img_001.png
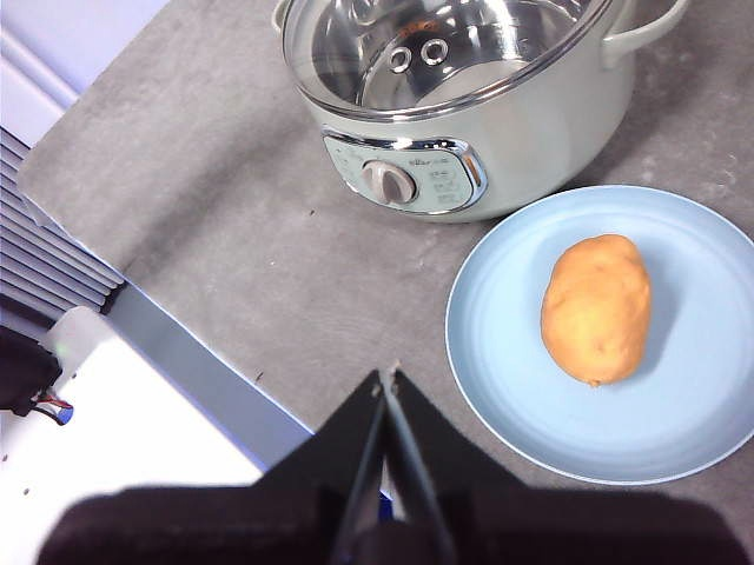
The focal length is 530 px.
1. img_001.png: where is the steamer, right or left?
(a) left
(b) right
b
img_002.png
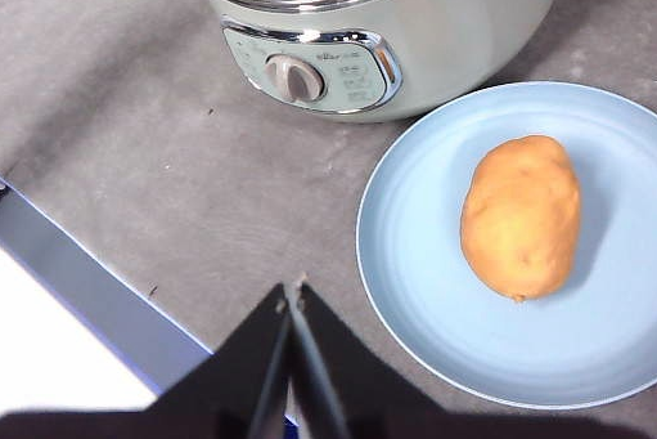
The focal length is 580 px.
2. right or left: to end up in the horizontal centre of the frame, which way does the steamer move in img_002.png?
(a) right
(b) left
b
